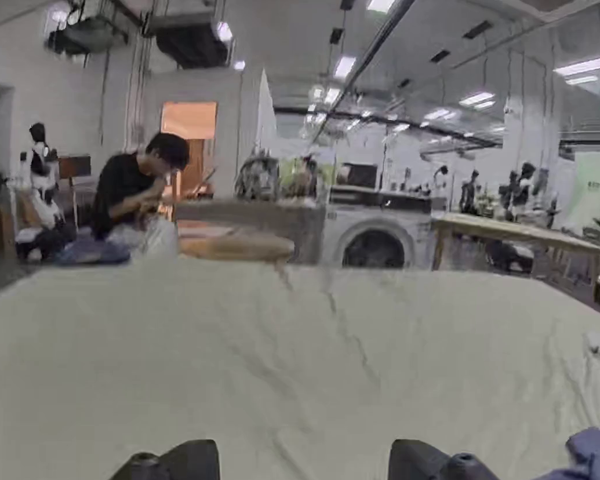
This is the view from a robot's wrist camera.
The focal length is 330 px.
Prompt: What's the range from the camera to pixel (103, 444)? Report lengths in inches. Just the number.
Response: 12.0

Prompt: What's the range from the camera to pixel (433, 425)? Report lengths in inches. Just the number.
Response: 15.9

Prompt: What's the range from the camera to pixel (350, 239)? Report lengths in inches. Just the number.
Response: 69.4

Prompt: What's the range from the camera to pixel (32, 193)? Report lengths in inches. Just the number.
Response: 115.2

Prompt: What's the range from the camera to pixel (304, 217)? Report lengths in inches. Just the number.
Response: 73.6

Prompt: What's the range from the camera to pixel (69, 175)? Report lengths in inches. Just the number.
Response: 183.5

